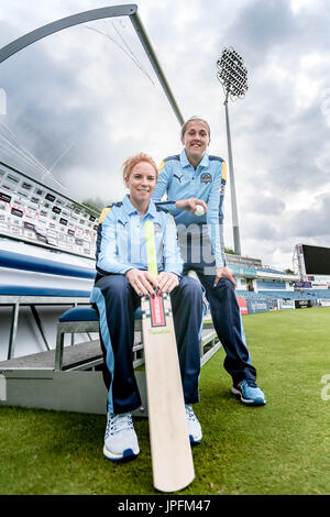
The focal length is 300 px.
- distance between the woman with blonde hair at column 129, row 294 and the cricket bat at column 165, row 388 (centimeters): 35.0
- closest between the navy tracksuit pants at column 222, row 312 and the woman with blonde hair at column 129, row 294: woman with blonde hair
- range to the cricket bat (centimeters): 100.6
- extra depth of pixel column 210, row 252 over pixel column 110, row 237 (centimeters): 24.4
